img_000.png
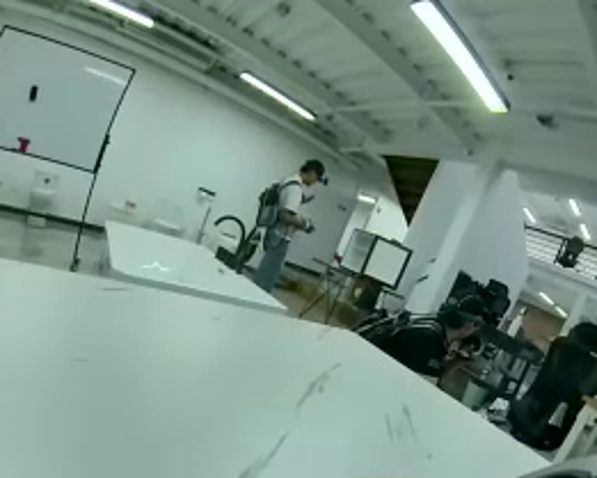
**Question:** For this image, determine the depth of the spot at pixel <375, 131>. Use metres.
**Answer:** 5.12 metres

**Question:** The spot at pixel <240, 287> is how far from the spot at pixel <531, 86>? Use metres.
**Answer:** 2.82 metres

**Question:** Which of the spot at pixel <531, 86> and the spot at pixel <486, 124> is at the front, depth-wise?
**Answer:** the spot at pixel <531, 86>

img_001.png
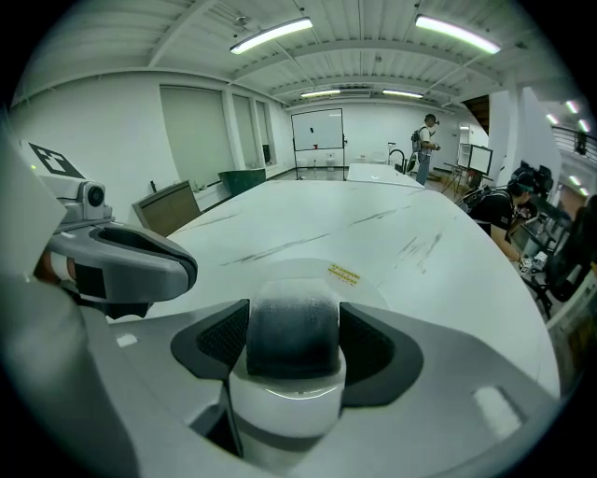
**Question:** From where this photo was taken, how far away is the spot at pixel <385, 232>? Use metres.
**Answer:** 0.21 metres

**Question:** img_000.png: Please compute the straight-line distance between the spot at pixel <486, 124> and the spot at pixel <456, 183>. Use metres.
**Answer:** 0.80 metres

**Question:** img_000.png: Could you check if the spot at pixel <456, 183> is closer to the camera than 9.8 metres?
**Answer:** yes

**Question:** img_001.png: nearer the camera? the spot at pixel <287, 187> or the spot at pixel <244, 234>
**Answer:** the spot at pixel <244, 234>

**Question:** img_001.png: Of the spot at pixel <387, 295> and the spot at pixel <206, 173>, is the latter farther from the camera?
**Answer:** yes

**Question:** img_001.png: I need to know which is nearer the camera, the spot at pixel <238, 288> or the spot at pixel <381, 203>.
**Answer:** the spot at pixel <238, 288>

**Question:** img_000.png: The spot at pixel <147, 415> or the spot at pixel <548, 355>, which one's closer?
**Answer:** the spot at pixel <147, 415>

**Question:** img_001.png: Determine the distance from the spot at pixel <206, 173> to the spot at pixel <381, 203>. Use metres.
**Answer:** 3.27 metres

